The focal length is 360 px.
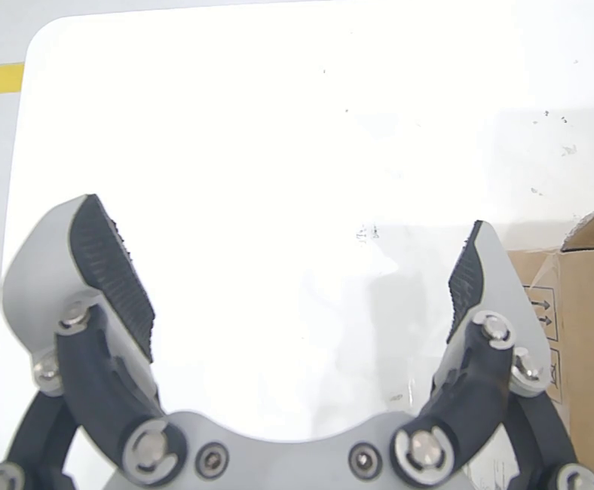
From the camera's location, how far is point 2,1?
1.527 ft

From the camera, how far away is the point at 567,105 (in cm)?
41.0

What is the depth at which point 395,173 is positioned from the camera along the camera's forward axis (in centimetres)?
39.2

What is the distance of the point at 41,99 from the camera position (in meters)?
0.399

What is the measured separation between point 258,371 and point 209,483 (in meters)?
0.304

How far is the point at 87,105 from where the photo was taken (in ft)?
1.320

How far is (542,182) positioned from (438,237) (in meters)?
0.148

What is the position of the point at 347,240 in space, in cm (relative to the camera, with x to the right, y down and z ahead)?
(5.2, -0.5, 37.4)

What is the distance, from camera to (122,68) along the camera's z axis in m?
0.406

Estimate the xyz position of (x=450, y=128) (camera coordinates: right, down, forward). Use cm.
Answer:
(18.0, -13.6, 40.8)

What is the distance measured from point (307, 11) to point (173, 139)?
0.744 ft

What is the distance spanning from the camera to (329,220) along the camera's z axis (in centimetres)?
37.9

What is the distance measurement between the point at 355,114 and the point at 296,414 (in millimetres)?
322

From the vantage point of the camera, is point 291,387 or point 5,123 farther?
point 5,123

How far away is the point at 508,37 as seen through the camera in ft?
1.380

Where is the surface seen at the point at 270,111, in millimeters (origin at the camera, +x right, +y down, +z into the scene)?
(-31, -156, 406)

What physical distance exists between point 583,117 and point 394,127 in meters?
0.232

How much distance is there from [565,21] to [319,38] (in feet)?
1.048

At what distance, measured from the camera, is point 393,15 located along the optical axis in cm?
41.4
